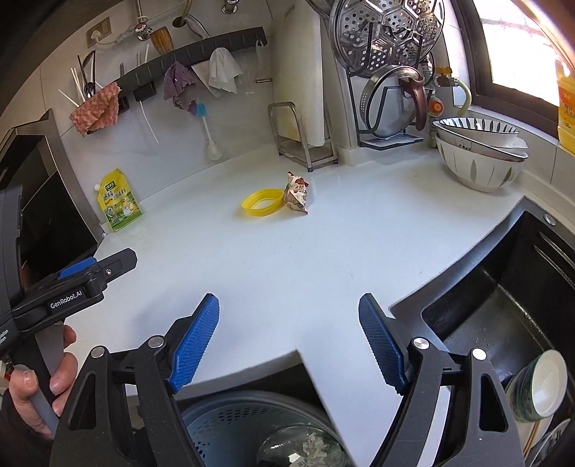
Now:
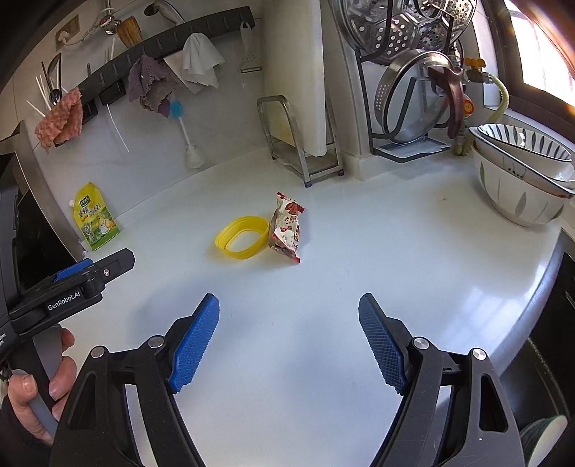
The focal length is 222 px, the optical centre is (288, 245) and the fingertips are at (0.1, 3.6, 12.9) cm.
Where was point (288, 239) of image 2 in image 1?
[299, 197]
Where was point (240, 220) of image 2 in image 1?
[259, 192]
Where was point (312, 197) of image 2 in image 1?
[313, 180]
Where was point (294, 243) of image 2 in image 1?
[303, 201]
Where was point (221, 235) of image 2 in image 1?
[246, 201]
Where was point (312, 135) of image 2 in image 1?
[313, 130]
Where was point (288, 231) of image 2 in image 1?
[299, 192]
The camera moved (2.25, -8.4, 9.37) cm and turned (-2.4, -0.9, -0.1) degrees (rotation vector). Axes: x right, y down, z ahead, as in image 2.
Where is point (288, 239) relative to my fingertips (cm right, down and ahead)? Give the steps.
Match in image 1: (299, 197)
Lens distortion: small
With the camera's turn undone = (299, 197) rotated by (2.4, 0.9, 0.1) degrees = (303, 187)
Disparity in y = 187 - 239 = -52 px
Pixels from centre = 187 - 245 = -58 px
Depth = (focal length * move down - pixels from centre * move ahead) / disparity = (222 * (-8.4) - (-58) * 9.37) / (-52) = (-1864.8 - (-543.46)) / (-52) = -1321.34 / (-52) = 25.4 cm
Right of the camera = (x - centre x) * depth / focal length = (288 - 288) * 25.4 / 222 = 0.0 cm
Down from the camera = (y - centre y) * depth / focal length = (239 - 245) * 25.4 / 222 = -0.7 cm
From the fingertips = (right, down, depth) - fingertips = (0.0, -0.7, 25.4) - (0.1, 3.6, 12.9) = (-0.1, -4.3, 12.5) cm
Between the fingers? no
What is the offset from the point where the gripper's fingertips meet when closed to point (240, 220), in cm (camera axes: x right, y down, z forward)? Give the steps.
Match in image 1: (259, 192)
Lens distortion: small
With the camera's turn undone = (259, 192) rotated by (2.4, 0.9, 0.1) degrees = (262, 182)
Disparity in y = 182 - 220 = -38 px
Pixels from centre = 182 - 245 = -63 px
Depth = (focal length * move down - pixels from centre * move ahead) / disparity = (222 * (-8.4) - (-63) * 9.37) / (-38) = (-1864.8 - (-590.31)) / (-38) = -1274.49 / (-38) = 33.5 cm
Right of the camera: about -7.4 cm
Down from the camera: about -3.8 cm
From the fingertips = (right, down, depth) - fingertips = (-7.4, -3.8, 33.5) - (0.1, 3.6, 12.9) = (-7.5, -7.4, 20.6) cm
Between the fingers? no
